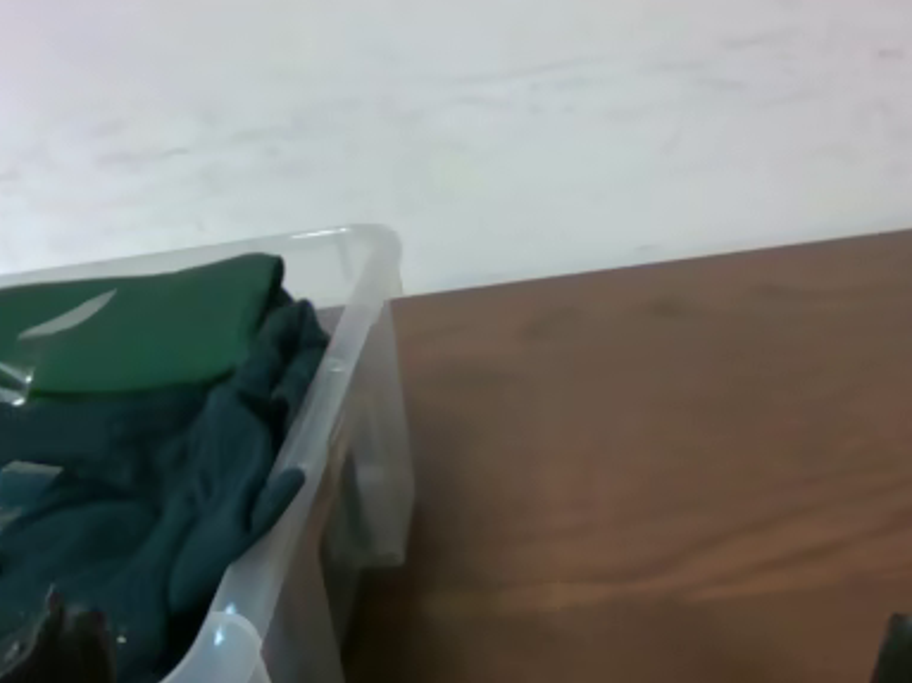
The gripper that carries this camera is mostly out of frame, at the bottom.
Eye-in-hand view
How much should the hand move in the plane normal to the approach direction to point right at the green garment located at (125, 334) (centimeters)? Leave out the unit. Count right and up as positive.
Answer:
[-13.9, -3.1]
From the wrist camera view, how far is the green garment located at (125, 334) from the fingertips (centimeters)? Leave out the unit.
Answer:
24.6
